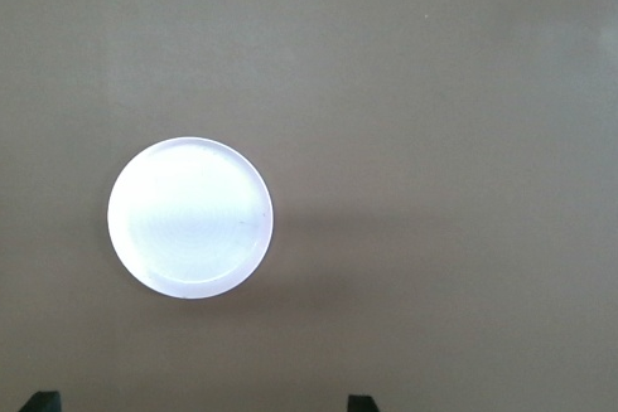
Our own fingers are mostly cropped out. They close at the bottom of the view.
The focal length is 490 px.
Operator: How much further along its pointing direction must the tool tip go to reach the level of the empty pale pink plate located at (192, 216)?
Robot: 405 millimeters ahead.
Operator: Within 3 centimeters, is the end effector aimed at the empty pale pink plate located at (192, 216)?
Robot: no
